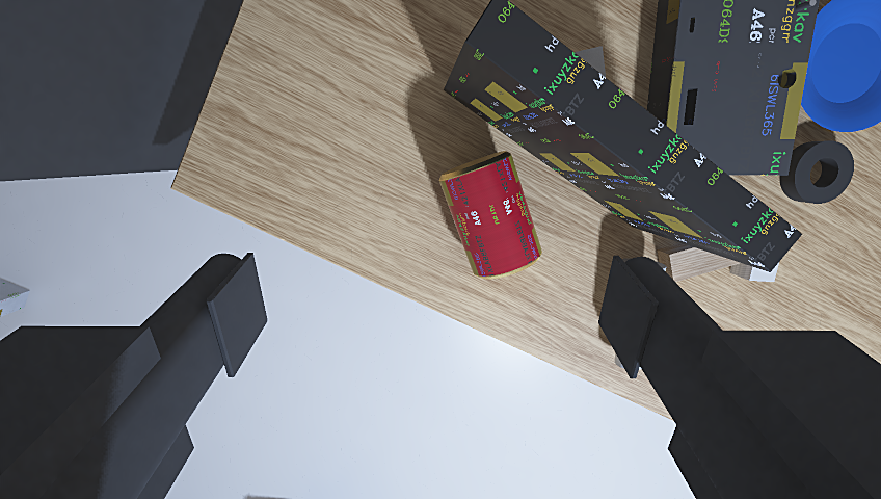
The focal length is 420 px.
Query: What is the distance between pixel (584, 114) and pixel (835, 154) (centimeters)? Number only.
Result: 38.5
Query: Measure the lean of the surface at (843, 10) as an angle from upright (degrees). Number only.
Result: 67
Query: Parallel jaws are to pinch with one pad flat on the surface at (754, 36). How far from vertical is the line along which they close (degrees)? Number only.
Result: 0
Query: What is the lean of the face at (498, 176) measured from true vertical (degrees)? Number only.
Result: 69
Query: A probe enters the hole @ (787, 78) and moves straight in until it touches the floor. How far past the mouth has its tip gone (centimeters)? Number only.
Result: 1.0
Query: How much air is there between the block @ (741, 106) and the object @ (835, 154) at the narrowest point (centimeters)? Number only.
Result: 2.5
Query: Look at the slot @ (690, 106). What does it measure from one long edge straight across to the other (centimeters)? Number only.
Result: 1.0
